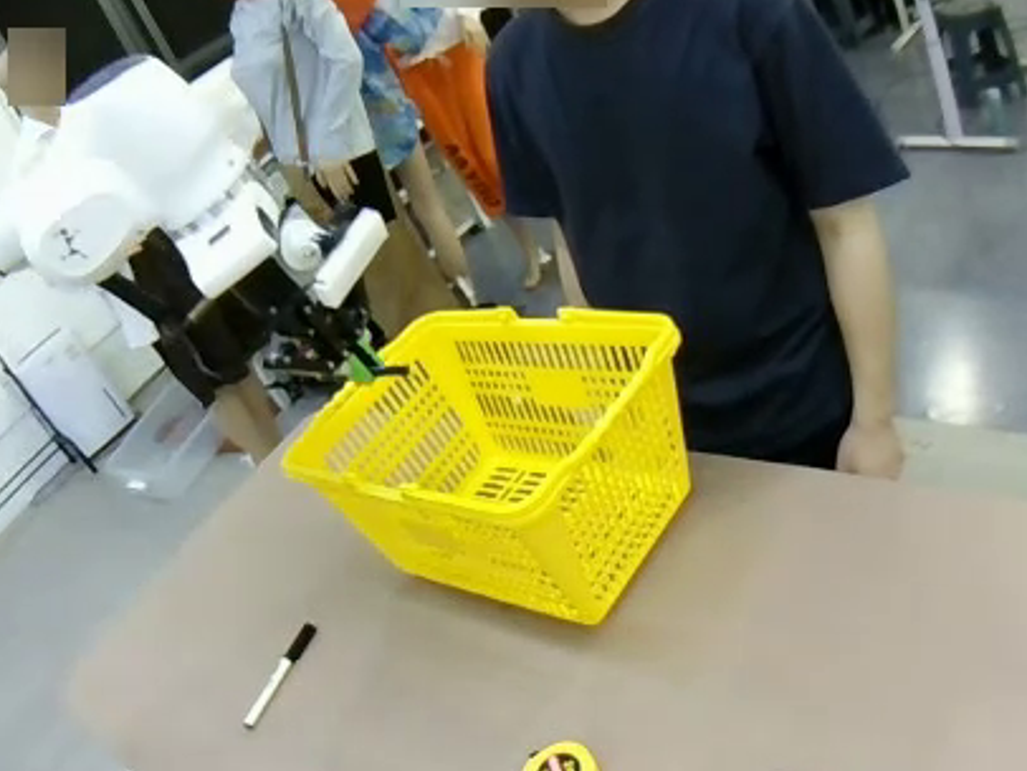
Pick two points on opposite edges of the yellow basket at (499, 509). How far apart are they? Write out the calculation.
Physical size ≈ 27.8 cm
Edge pixels: (453, 586), (532, 319)
Size in the image = sqrt((532 - 453)^2 + (586 - 319)^2) = 278 px
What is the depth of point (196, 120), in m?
0.599
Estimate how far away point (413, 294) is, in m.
2.415
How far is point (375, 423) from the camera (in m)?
0.963
